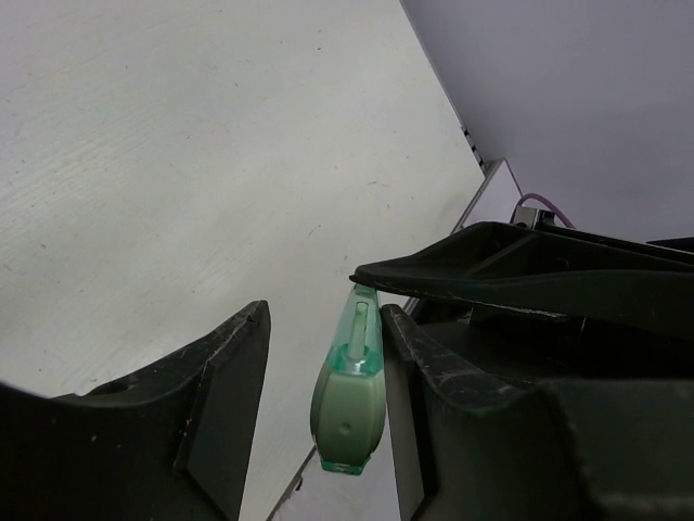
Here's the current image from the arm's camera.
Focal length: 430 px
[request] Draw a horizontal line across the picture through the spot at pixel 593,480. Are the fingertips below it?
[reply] No.
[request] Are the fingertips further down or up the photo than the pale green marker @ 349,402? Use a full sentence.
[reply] In the photo, the fingertips appear further up.
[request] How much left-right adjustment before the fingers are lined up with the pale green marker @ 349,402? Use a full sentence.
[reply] Laterally, the pale green marker @ 349,402 lies away from the gripper tips by 8 mm to the right.
